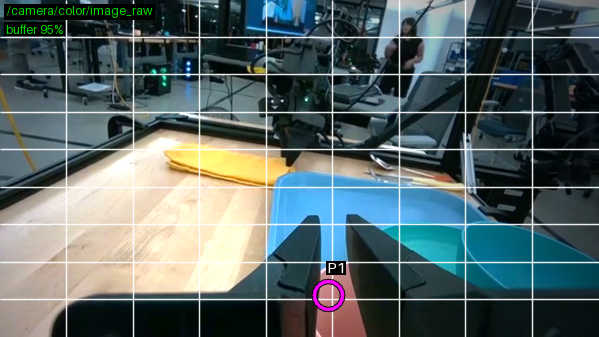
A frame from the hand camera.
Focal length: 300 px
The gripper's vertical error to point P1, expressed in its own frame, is 88 millimeters down.
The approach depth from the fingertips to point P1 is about 62 millimeters.
